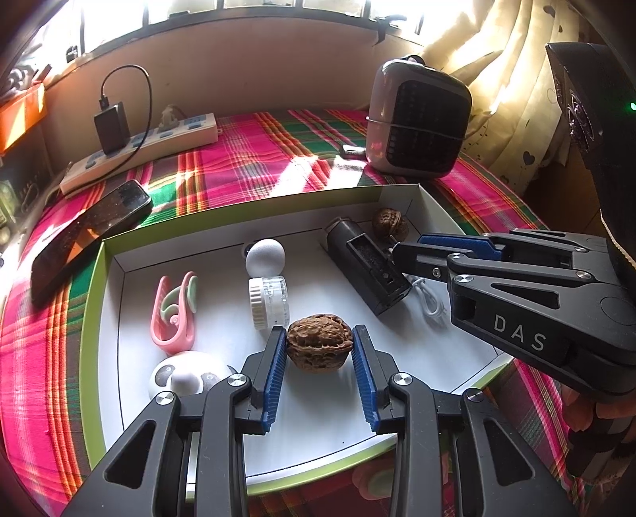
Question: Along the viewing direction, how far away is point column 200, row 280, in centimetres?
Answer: That's 14.4 centimetres.

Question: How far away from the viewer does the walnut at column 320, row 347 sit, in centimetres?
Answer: 10.5 centimetres, roughly.

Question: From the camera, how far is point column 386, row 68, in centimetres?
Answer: Depth: 16.8 centimetres.

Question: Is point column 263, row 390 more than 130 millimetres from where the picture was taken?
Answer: No

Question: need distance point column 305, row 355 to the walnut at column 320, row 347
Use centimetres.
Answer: About 0.8 centimetres.

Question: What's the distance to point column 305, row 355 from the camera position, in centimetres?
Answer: 10.5 centimetres from the camera.

